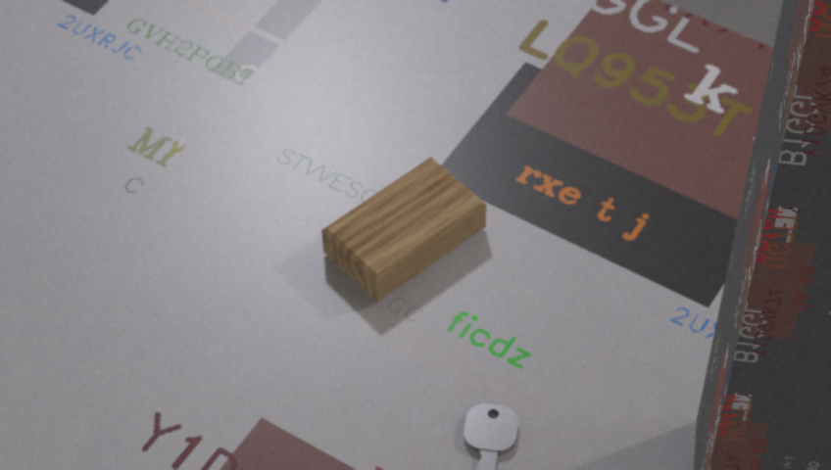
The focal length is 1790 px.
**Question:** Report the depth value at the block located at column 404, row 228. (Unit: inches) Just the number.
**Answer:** 25.8

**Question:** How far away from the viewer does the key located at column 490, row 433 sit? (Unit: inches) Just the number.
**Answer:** 24.2

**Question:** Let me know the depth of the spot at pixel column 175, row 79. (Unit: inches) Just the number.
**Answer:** 28.5

